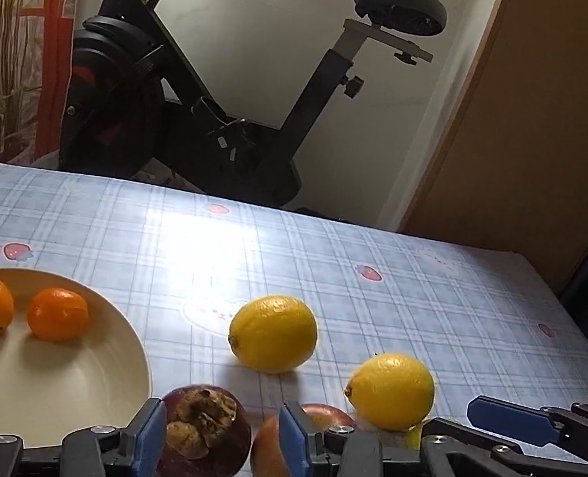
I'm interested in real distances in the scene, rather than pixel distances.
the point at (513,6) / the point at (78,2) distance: 104 centimeters.
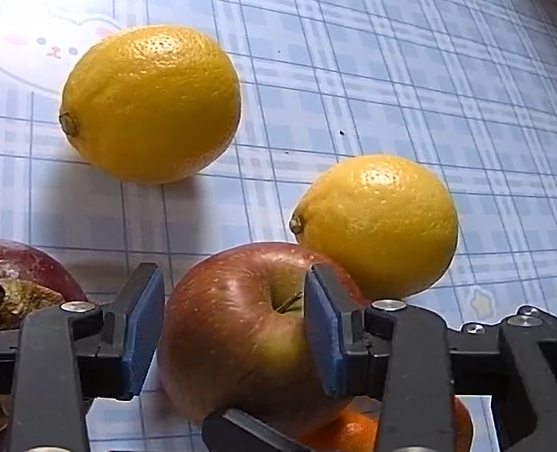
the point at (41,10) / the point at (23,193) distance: 9 centimeters.
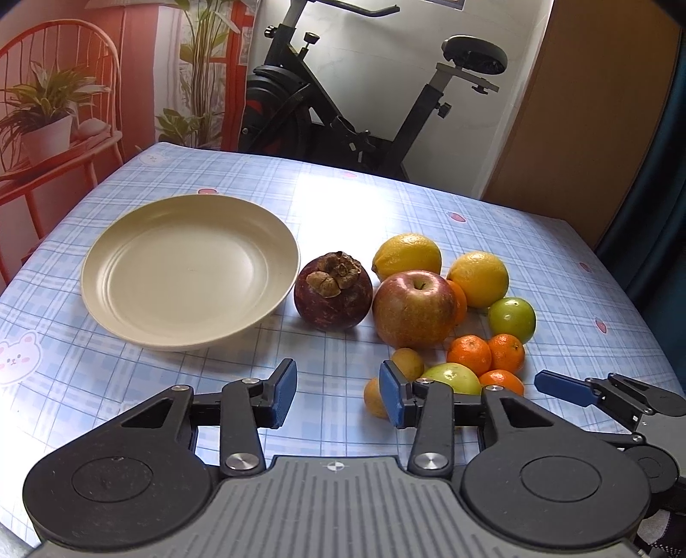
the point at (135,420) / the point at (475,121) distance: 132 centimeters.
